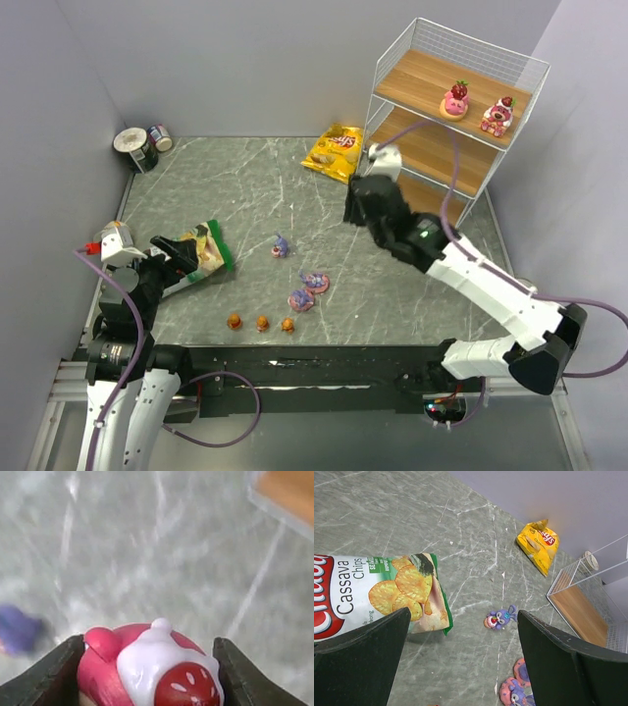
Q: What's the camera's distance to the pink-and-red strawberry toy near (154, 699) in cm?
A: 10.9 cm.
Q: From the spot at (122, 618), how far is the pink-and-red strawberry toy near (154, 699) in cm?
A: 33.6 cm.
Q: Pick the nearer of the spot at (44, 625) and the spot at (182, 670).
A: The spot at (182, 670).
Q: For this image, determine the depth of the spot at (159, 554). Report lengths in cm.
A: 45.2 cm.
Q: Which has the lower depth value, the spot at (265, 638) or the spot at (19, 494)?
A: The spot at (265, 638).
